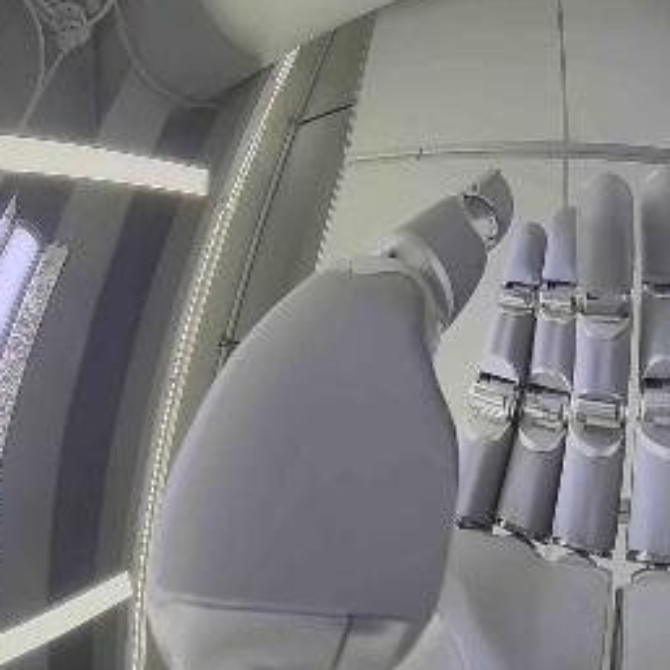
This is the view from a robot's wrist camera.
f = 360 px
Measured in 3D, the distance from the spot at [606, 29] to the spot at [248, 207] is one hundred eighty centimetres.
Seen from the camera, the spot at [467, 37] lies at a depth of one hundred seventeen centimetres.
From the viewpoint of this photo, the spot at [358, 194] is one hundred twenty-nine centimetres away.
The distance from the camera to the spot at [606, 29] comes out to eighty-four centimetres.
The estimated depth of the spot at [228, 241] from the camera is one hundred eighty-three centimetres.
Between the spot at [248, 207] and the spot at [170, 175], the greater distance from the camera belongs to the spot at [248, 207].
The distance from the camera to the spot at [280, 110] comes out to one hundred ninety-eight centimetres.
